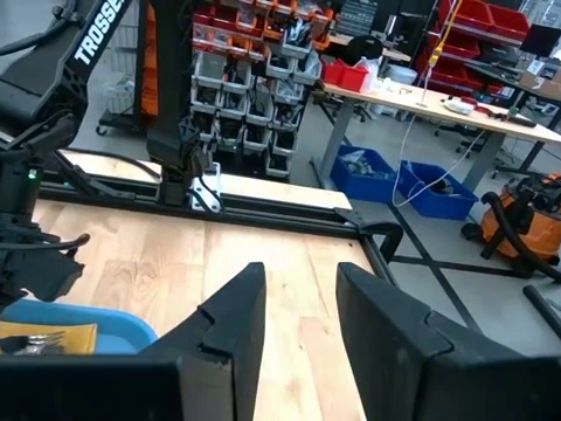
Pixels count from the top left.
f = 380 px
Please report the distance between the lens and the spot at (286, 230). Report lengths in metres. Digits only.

0.718

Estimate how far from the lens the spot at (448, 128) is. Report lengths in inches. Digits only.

188.5

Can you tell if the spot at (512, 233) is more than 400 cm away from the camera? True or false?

False

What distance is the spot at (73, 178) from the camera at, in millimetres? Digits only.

600

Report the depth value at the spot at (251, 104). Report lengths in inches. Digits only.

87.4

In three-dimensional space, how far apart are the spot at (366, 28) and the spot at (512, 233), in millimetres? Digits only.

3013

